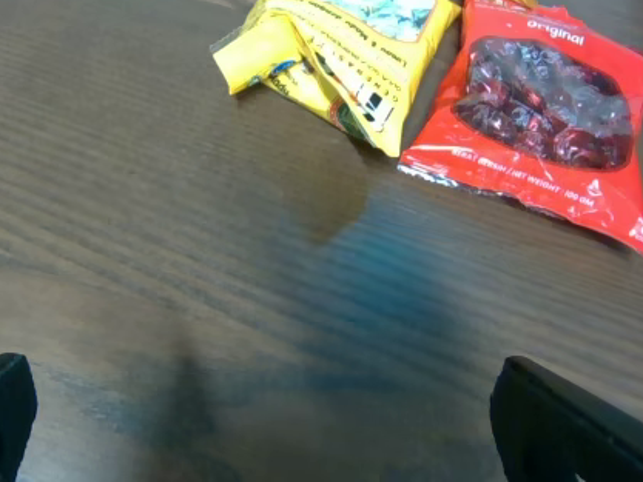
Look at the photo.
If the left and right halves of the photo were swapped, would the red packet @ (528, 136) end up in the left half? Format: JSON -> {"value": "yes"}
After turning the image a quarter turn counterclockwise, would the red packet @ (528, 136) sit above or below the yellow packet @ (343, 11)? Format: JSON -> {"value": "above"}
